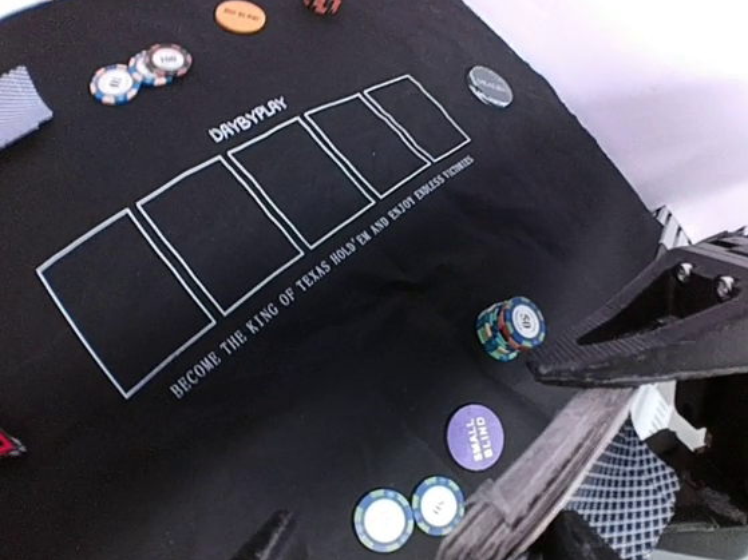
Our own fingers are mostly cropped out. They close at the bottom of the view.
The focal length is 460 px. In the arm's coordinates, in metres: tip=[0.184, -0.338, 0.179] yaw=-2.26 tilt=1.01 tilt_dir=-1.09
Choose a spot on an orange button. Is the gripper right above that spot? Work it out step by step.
Orange button: pixel (242, 18)
Where the gripper would land: (426, 533)
Offset right in the picture ~ -0.099 m
Offset up in the picture ~ 0.392 m
Picture right, in the arm's axes = (cos(yaw), sin(yaw)) = (cos(-2.26), sin(-2.26)) = (-0.636, -0.772)
Picture up, in the arm's axes = (-sin(yaw), cos(yaw)) = (0.772, -0.636)
Move = offset right * picture right + offset up * picture up = -0.099 * (-0.636, -0.772) + 0.392 * (0.772, -0.636) = (0.366, -0.173) m
Goal = tip + move = (0.184, -0.338) + (0.366, -0.173) = (0.550, -0.511) m
Distance to move = sqrt(0.366**2 + (-0.173)**2) = 0.405 m
Lined up (within 0.02 m)? 0.405 >= 0.02, so no
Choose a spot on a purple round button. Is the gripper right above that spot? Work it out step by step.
Purple round button: pixel (474, 432)
Where the gripper would land: (426, 533)
Offset right in the picture ~ 0.138 m
Offset up in the picture ~ 0.058 m
Picture right, in the arm's axes = (cos(yaw), sin(yaw)) = (cos(-2.26), sin(-2.26)) = (-0.636, -0.772)
Picture up, in the arm's axes = (-sin(yaw), cos(yaw)) = (0.772, -0.636)
Move = offset right * picture right + offset up * picture up = 0.138 * (-0.636, -0.772) + 0.058 * (0.772, -0.636) = (-0.043, -0.143) m
Goal = tip + move = (0.184, -0.338) + (-0.043, -0.143) = (0.141, -0.481) m
Distance to move = sqrt((-0.043)**2 + (-0.143)**2) = 0.149 m
Lined up (within 0.02 m)? 0.149 >= 0.02, so no
